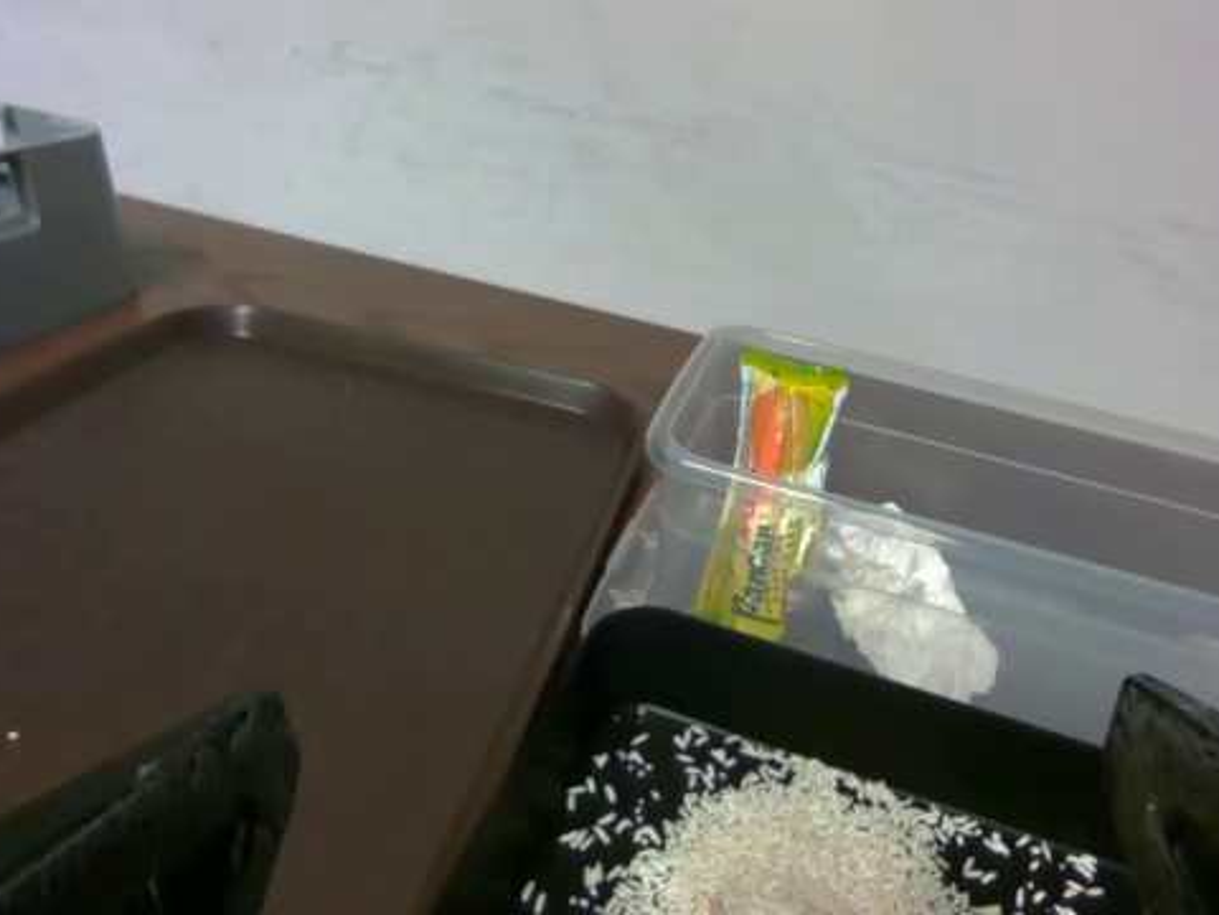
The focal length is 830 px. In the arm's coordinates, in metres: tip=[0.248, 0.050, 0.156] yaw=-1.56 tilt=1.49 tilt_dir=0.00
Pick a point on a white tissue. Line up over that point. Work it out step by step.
White tissue: pixel (912, 634)
Going straight down, the gripper lands: below the image
Gap right in the image ≈ 0.109 m
Gap up in the image ≈ 0.186 m
Image right, in the arm's axes = (cos(yaw), sin(yaw)) = (cos(-1.56), sin(-1.56)) = (0.011, -1.000)
Image up, in the arm's axes = (-sin(yaw), cos(yaw)) = (1.000, 0.011)
Move = gap right × image right + gap up × image up = 0.109 × (0.011, -1.000) + 0.186 × (1.000, 0.011) = (0.187, -0.107) m
Goal = tip + move = (0.248, 0.050) + (0.187, -0.107) = (0.435, -0.057) m
Distance to move = √(0.187² + (-0.107)²) = 0.215 m
Lined up to begin with (within 0.02 m)? 0.215 ≥ 0.02, so no
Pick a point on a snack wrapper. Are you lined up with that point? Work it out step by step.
Snack wrapper: pixel (796, 390)
Going straight down, the gripper lands: below the image
Gap right in the image ≈ 0.055 m
Gap up in the image ≈ 0.253 m
Image right, in the arm's axes = (cos(yaw), sin(yaw)) = (cos(-1.56), sin(-1.56)) = (0.011, -1.000)
Image up, in the arm's axes = (-sin(yaw), cos(yaw)) = (1.000, 0.011)
Move = gap right × image right + gap up × image up = 0.055 × (0.011, -1.000) + 0.253 × (1.000, 0.011) = (0.254, -0.052) m
Goal = tip + move = (0.248, 0.050) + (0.254, -0.052) = (0.502, -0.002) m
Distance to move = √(0.254² + (-0.052)²) = 0.259 m
Lined up (within 0.02 m)? 0.259 ≥ 0.02, so no
